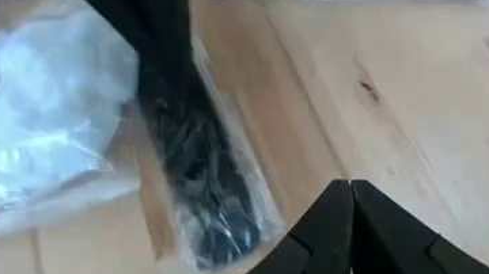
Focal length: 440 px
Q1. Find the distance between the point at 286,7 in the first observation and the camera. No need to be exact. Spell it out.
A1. two hundred millimetres

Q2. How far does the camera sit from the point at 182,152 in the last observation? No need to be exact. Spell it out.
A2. one hundred eighty-six millimetres

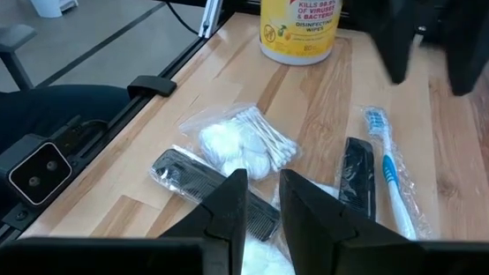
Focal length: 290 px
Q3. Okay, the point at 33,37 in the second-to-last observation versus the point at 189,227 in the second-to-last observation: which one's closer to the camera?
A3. the point at 189,227 in the second-to-last observation

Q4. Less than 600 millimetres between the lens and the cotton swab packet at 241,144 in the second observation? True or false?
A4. true

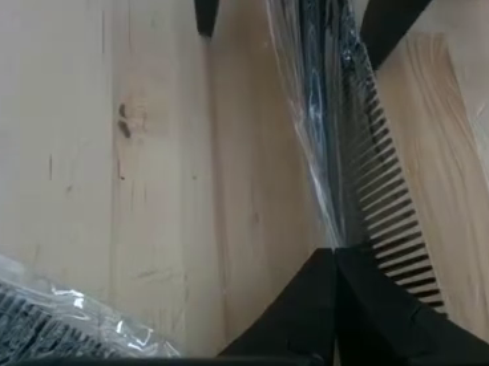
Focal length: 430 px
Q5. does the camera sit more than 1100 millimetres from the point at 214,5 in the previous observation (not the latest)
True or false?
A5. false

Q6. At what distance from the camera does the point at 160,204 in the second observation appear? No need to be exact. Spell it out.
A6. two hundred fifty-four millimetres

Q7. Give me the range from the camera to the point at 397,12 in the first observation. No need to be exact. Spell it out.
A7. one hundred eighty-four millimetres

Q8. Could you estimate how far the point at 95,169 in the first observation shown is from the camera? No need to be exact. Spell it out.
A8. one hundred ninety-five millimetres

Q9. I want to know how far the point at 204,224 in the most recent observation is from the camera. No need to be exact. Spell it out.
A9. ninety-six millimetres

